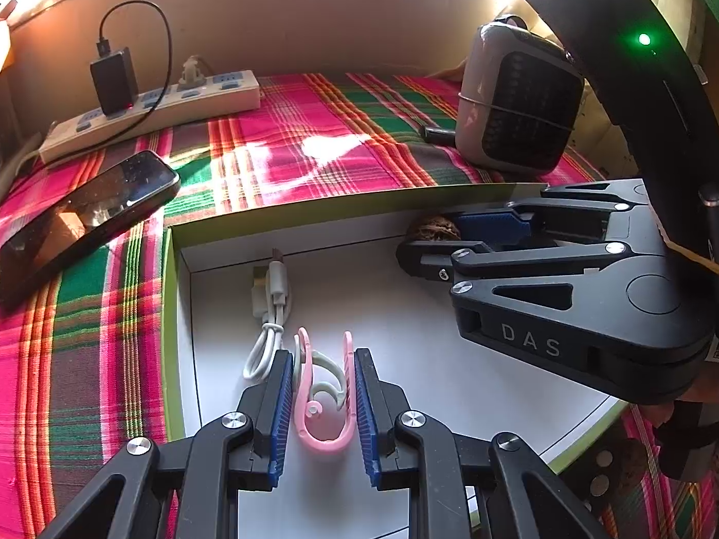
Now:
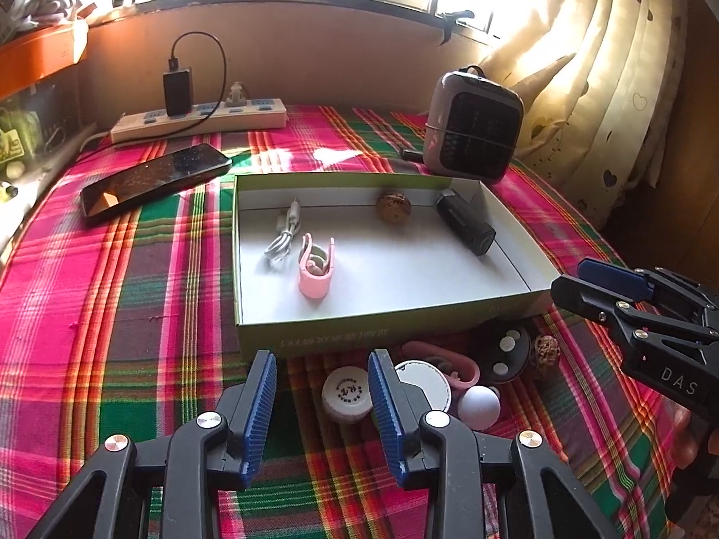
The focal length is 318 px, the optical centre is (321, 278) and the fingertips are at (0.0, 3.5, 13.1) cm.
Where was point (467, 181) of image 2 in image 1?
[531, 187]
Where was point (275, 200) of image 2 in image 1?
[247, 251]
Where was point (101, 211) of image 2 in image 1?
[14, 288]
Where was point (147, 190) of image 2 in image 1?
[67, 244]
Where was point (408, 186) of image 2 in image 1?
[452, 203]
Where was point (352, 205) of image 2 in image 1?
[365, 241]
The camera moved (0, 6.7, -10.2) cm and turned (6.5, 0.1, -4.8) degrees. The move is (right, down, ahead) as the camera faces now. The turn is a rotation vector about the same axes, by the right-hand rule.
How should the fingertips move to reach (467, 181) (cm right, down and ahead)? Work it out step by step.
Match in image 1: (531, 187)
Lens distortion: too large to triangulate
Depth by eye ≈ 28.1 cm
Right of the camera ≈ 14.5 cm
Down from the camera ≈ -9.6 cm
From the fingertips = (right, down, depth) − fingertips = (14.5, -9.6, 28.1) − (0.0, 3.5, 13.1) = (14.5, -13.1, 15.0) cm
Between the fingers? no
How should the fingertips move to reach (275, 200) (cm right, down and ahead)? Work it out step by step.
Match in image 1: (247, 251)
Lens distortion: small
Corrected for the turn = (247, 251) rotated by (-6.5, -0.1, 4.8) degrees = (248, 281)
Parallax in y = 281 − 200 = 81 px
Pixels from centre = 281 − 278 = 3 px
Depth = (focal length × move down − pixels from centre × move ahead) ÷ parallax = (318 × 6.7 − 3 × (-10.2)) ÷ 81 = (2130.6 − (-30.6)) ÷ 81 = 2161.2 ÷ 81 = 26.7 cm
Right of the camera ≈ -3.9 cm
Down from the camera ≈ -6.7 cm
From the fingertips = (right, down, depth) − fingertips = (-3.9, -6.7, 26.7) − (0.0, 3.5, 13.1) = (-3.9, -10.2, 13.6) cm
Between the fingers? no
